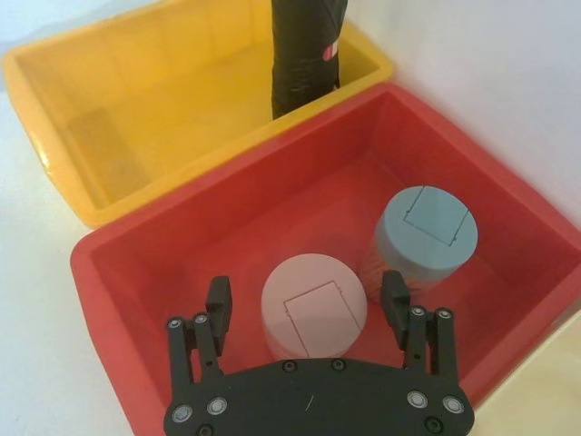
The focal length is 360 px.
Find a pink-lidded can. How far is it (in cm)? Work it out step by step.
Position in the image: (313, 304)
Edges: (261, 306), (367, 304)
Size in the image = sqrt((367 - 261)^2 + (306 - 304)^2) = 106 px
Physical size ≈ 4.8 cm
Distance = focal length * physical size / size in the image = 360 * 4.8 / 106 = 16.3 cm
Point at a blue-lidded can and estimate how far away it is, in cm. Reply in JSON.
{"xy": [426, 226], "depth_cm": 18.4}
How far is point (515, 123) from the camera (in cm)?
21.8
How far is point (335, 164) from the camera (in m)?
0.284
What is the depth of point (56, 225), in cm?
26.8
